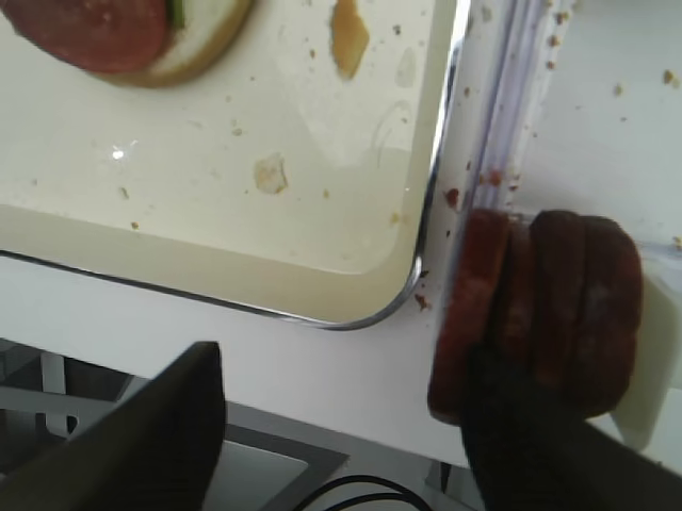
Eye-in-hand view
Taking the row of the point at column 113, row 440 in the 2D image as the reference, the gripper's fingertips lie above it.
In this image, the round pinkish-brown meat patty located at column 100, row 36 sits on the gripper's left.
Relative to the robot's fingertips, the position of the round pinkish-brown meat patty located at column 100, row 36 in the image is higher.
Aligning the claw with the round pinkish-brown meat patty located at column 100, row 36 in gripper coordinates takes 7.2 cm left and 7.3 cm up.
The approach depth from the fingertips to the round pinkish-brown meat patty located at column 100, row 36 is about 7.0 cm.
